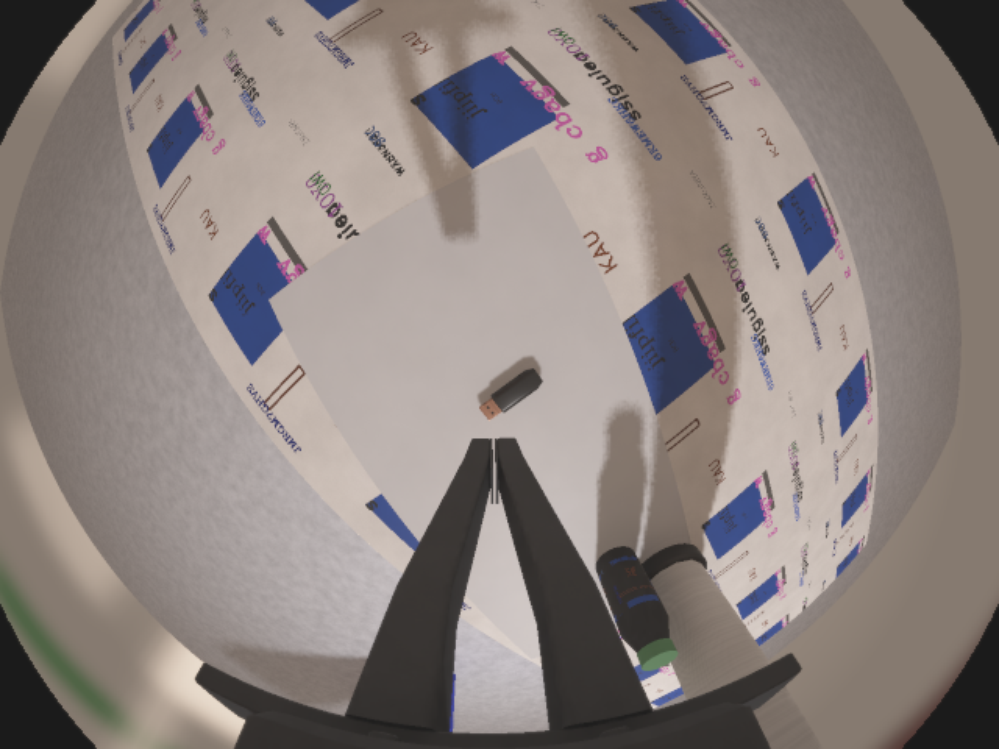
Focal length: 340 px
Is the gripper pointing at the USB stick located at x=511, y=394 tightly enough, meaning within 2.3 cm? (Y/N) Y
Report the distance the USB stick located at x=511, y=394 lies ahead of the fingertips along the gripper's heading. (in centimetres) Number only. 8.4
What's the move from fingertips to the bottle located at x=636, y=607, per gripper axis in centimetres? right by 11.2, down by 15.8, forward by 1.3
